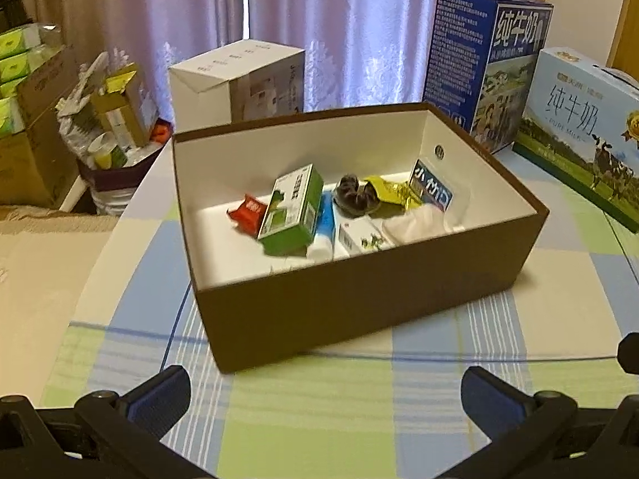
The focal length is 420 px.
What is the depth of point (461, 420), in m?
0.355
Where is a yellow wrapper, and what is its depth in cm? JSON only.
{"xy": [390, 191], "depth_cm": 52.8}
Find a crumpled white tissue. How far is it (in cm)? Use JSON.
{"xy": [421, 225], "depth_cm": 45.4}
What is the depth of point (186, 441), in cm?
33.4
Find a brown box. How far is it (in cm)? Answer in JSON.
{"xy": [365, 300], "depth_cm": 37.1}
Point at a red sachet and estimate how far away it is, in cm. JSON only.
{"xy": [247, 211], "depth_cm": 49.8}
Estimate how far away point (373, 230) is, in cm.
48.1
